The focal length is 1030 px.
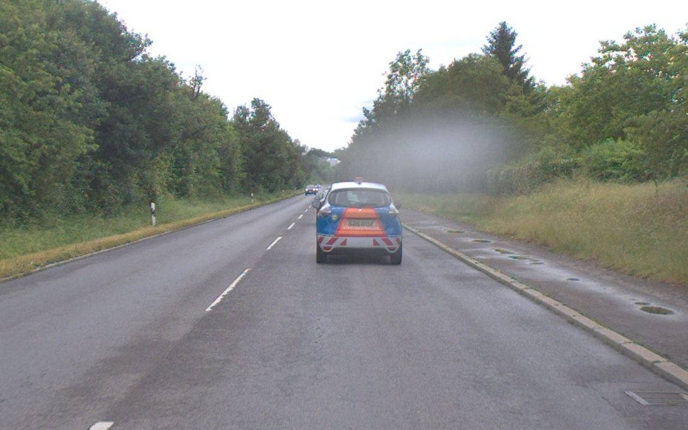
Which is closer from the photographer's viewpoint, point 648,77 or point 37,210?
point 37,210

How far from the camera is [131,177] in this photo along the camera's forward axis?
51408mm

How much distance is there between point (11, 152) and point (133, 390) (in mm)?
23511

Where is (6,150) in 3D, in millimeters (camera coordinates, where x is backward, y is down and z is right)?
(-29553, -1768, -9689)

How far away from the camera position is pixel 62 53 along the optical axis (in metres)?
37.9

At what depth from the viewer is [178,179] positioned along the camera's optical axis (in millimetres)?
65127

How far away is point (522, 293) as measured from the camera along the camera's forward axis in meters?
15.0

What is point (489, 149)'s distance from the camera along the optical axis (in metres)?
68.0

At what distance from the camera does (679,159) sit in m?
25.7

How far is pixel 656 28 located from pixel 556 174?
10.4m

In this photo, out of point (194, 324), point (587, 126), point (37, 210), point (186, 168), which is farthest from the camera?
point (186, 168)

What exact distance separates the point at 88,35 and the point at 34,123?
44.1 ft

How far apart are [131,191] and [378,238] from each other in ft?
102

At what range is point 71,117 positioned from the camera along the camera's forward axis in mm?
37758

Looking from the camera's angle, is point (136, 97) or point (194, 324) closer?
point (194, 324)

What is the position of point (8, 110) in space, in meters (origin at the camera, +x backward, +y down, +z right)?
(-30.40, -2.95, -9.93)

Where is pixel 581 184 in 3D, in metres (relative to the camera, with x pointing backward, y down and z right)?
(-39.28, -1.12, 9.12)

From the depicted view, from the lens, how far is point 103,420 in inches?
267

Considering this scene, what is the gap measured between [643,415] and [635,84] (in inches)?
1746

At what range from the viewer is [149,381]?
8.08m

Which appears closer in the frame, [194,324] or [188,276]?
[194,324]

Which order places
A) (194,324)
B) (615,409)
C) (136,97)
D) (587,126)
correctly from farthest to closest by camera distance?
(587,126) → (136,97) → (194,324) → (615,409)

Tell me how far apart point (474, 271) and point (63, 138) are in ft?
57.4
